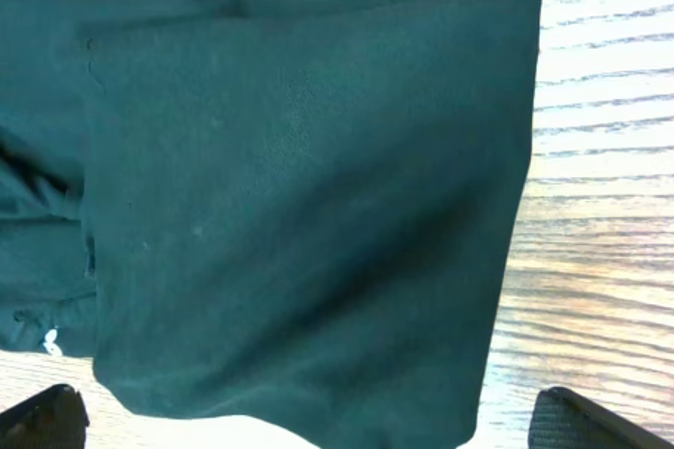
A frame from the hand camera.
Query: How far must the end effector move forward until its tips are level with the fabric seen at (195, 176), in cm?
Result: 14.3 cm ahead.
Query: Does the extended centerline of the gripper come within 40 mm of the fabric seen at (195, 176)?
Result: no
